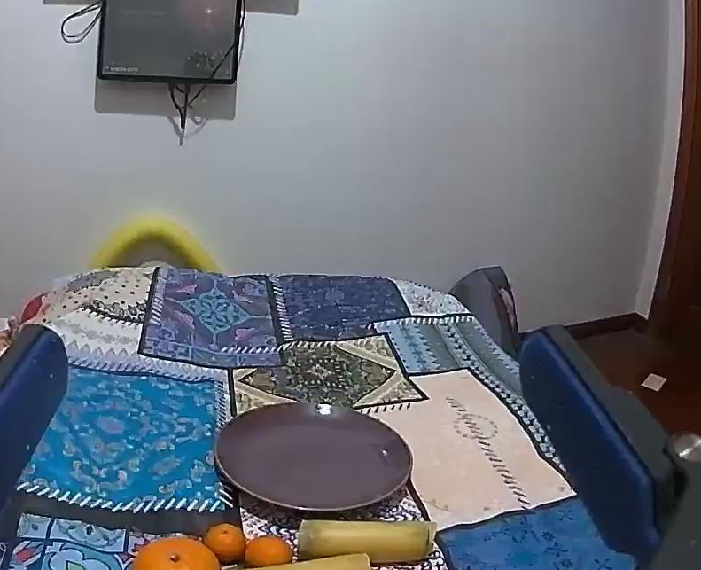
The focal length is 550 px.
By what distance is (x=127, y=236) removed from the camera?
1.496 meters

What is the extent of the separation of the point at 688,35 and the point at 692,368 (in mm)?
1394

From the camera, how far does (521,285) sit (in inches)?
80.90

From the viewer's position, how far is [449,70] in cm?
166.0

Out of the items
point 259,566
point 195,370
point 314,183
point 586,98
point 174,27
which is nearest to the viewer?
point 259,566

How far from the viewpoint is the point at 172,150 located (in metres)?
1.479

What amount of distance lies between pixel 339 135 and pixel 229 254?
50.0cm

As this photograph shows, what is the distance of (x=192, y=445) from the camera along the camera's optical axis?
529 mm

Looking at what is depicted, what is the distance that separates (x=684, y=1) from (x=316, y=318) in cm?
216.5

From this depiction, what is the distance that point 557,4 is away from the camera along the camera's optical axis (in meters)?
1.711

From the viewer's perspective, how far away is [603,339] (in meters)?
2.248

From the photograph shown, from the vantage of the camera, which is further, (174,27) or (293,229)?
(293,229)

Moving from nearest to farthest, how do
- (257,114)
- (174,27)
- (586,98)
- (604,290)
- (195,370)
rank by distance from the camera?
(195,370) → (174,27) → (257,114) → (586,98) → (604,290)

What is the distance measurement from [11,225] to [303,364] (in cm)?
116.5

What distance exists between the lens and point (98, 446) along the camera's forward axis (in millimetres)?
493

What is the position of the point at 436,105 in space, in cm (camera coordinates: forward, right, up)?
(168.7, 28.7, 57.1)

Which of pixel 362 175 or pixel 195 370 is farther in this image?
pixel 362 175

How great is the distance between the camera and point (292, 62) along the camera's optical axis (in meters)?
1.499

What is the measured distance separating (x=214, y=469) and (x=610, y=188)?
80.56 inches

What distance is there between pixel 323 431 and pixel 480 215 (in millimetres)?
1437

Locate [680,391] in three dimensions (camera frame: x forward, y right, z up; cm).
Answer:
(180.7, 126.7, -47.0)

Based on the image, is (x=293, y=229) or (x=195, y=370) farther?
(x=293, y=229)

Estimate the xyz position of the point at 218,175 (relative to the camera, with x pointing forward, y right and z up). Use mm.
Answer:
(1548, -389, 317)
